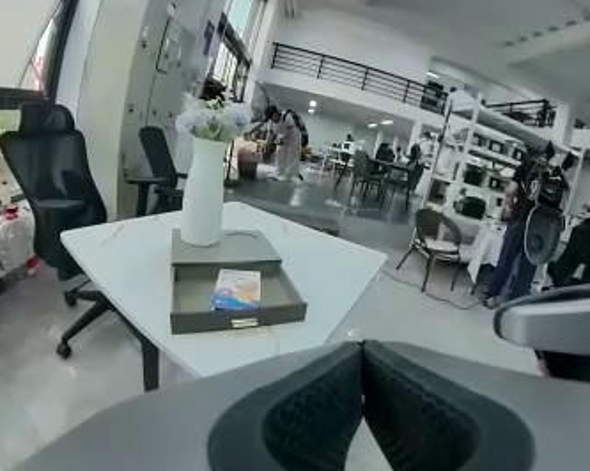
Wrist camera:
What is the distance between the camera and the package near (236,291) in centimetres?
53cm
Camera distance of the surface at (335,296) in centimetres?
60cm
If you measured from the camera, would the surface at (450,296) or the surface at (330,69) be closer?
The surface at (450,296)
